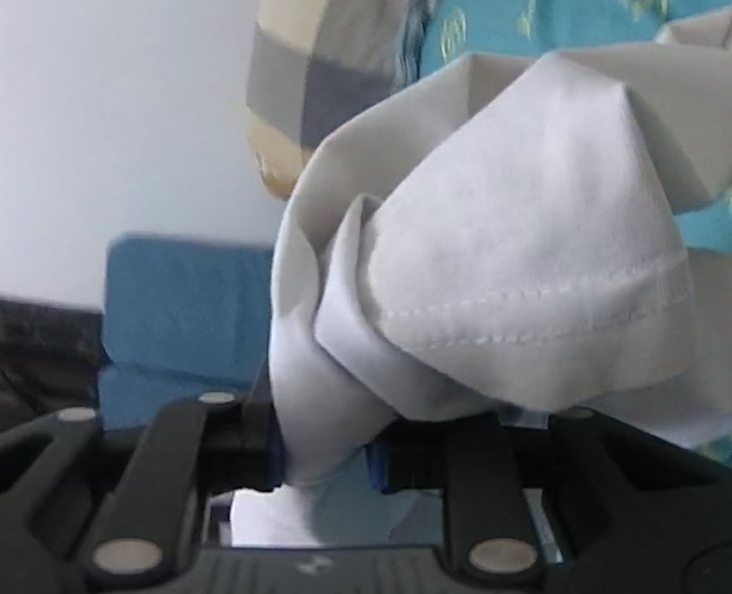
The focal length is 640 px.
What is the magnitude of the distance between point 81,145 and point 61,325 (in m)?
0.637

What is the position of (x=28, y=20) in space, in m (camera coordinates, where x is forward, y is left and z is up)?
(1.132, 0.716, 0.575)

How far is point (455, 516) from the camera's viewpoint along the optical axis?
0.069 m

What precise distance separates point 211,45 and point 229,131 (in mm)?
201

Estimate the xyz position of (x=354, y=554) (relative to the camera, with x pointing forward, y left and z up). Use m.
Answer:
(0.062, 0.001, -0.027)

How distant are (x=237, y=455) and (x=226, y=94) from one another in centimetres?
132.4

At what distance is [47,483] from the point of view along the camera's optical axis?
6.8 centimetres

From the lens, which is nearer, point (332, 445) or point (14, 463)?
point (14, 463)

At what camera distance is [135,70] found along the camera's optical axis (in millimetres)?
1240

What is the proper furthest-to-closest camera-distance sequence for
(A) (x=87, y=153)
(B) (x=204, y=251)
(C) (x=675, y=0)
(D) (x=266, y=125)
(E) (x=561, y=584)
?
(B) (x=204, y=251) → (A) (x=87, y=153) → (D) (x=266, y=125) → (C) (x=675, y=0) → (E) (x=561, y=584)

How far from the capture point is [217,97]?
4.283 feet

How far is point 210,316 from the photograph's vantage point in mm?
1551

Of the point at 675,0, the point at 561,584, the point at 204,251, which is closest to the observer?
the point at 561,584

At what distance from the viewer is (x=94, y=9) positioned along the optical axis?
1.149 meters

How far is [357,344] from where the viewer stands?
9.0 cm

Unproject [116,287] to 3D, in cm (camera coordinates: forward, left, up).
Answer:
(149.7, 61.2, 1.4)

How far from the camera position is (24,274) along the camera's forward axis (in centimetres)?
148.4

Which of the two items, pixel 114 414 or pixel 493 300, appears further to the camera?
pixel 114 414

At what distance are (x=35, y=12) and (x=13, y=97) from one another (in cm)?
20.6

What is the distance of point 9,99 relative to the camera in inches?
48.11

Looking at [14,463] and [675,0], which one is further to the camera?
[675,0]

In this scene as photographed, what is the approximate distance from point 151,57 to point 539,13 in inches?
35.37

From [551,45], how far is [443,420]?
1.974 ft
